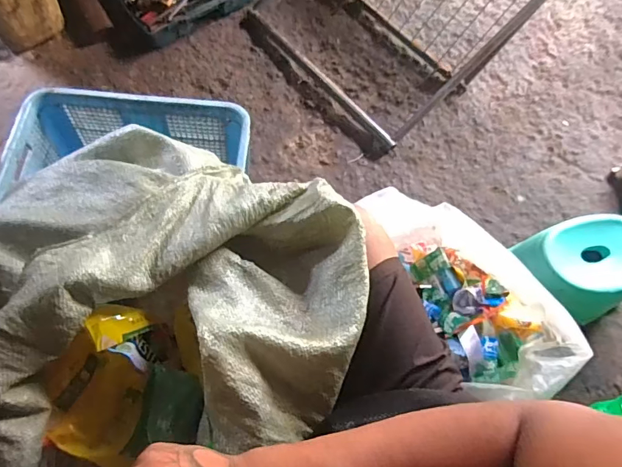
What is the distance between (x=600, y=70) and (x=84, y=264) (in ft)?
5.466

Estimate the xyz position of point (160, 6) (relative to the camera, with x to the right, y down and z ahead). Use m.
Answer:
(-0.493, -0.733, 1.386)

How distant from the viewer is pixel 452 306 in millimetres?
943

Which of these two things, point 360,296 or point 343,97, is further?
point 343,97

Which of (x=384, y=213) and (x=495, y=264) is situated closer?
(x=495, y=264)

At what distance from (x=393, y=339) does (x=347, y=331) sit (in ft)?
0.231

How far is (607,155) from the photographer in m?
1.377

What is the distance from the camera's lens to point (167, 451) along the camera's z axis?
0.301 m

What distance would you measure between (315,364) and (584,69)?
1.509 m

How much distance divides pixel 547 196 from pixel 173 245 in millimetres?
1138

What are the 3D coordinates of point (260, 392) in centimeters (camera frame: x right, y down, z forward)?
(-5.3, 16.4, 43.2)

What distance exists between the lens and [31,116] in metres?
0.924

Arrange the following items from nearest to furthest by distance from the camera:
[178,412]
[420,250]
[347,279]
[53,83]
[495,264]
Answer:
[178,412]
[347,279]
[495,264]
[420,250]
[53,83]

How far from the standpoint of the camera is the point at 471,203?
1285mm

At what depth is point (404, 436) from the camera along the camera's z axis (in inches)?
13.14

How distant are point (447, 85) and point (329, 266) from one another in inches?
37.78

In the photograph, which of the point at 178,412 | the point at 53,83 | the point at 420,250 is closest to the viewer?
the point at 178,412

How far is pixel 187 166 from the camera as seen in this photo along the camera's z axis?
24.44 inches

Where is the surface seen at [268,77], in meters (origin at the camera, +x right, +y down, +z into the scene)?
(-0.146, -0.503, 1.426)

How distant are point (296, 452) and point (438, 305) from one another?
26.30 inches

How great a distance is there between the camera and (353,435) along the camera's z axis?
0.337m

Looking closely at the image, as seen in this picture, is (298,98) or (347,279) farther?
(298,98)

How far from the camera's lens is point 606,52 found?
1573 mm
